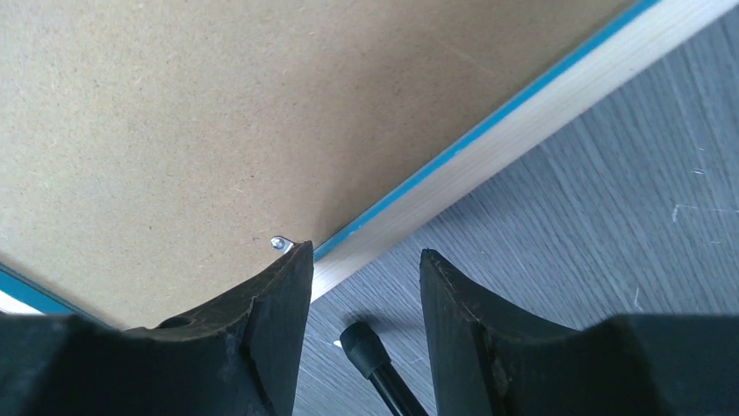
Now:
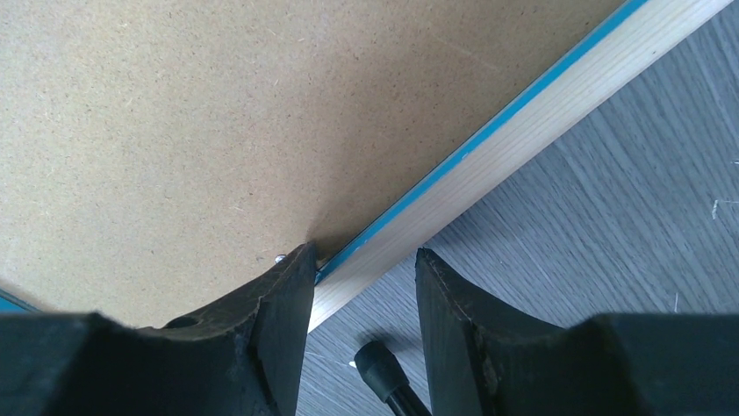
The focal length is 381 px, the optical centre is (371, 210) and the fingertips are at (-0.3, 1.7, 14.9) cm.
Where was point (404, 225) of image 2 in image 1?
[396, 214]
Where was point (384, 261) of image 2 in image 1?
[375, 247]
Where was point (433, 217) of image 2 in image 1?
[424, 207]
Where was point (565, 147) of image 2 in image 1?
[548, 148]
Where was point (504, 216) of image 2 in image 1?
[488, 209]
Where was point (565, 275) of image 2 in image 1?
[540, 266]
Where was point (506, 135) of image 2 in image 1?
[495, 136]
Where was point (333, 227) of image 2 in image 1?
[329, 212]
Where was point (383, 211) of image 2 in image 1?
[377, 199]
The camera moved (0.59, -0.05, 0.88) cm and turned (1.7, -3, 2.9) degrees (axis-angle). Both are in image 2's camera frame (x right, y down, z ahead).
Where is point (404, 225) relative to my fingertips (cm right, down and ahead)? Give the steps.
In image 1: (396, 214)
Lens distortion: small
With the camera's turn undone = (396, 214) rotated by (-1.7, 3, -2.9) degrees = (417, 224)
Parallax in x = 417 − 404 = 13 px
Pixels from centre = 417 − 371 = 46 px
Depth = (focal length × move right − pixels from centre × move ahead) ÷ parallax = (381 × 0.59 − 46 × 0.88) ÷ 13 = (224.79 − 40.48) ÷ 13 = 184.31 ÷ 13 = 14.2 cm
Right of the camera = (x − centre x) × depth ÷ focal length = (404 − 371) × 14.2 ÷ 381 = 1.2 cm
Down from the camera = (y − centre y) × depth ÷ focal length = (225 − 210) × 14.2 ÷ 381 = 0.6 cm
Offset = (right, down, depth) − fingertips = (1.2, 0.6, 14.2) − (-0.3, 1.7, 14.9) = (1.5, -1.1, -0.7) cm
Between the fingers? maybe
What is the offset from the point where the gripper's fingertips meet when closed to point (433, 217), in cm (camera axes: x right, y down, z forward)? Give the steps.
In image 1: (424, 207)
Lens distortion: small
With the camera's turn undone = (424, 207) rotated by (-1.7, 3, -2.9) degrees = (445, 215)
Parallax in x = 445 − 433 = 12 px
Pixels from centre = 445 − 371 = 74 px
Depth = (focal length × move right − pixels from centre × move ahead) ÷ parallax = (381 × 0.59 − 74 × 0.88) ÷ 12 = (224.79 − 65.12) ÷ 12 = 159.67 ÷ 12 = 13.3 cm
Right of the camera = (x − centre x) × depth ÷ focal length = (433 − 371) × 13.3 ÷ 381 = 2.2 cm
Down from the camera = (y − centre y) × depth ÷ focal length = (217 − 210) × 13.3 ÷ 381 = 0.2 cm
Offset = (right, down, depth) − fingertips = (2.2, 0.2, 13.3) − (-0.3, 1.7, 14.9) = (2.5, -1.5, -1.6) cm
Between the fingers? no
